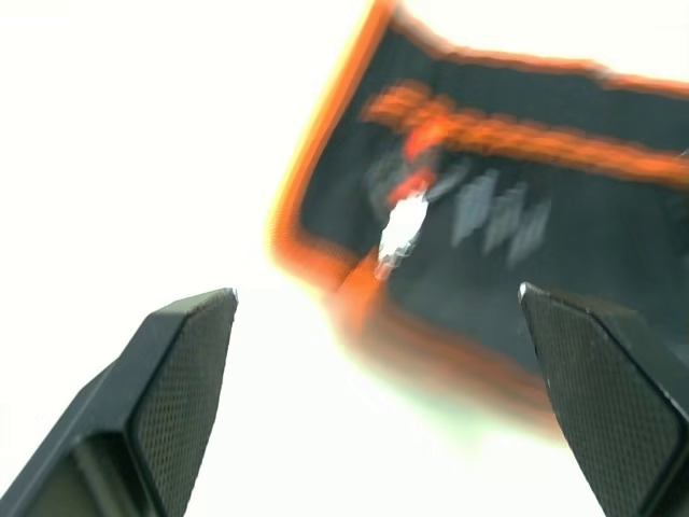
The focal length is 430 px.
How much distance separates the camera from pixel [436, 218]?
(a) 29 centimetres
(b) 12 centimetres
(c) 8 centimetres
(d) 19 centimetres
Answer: (d) 19 centimetres
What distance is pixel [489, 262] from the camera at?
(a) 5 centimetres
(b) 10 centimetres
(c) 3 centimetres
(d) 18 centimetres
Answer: (d) 18 centimetres
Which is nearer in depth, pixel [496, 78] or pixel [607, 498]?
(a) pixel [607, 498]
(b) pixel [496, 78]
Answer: (a) pixel [607, 498]
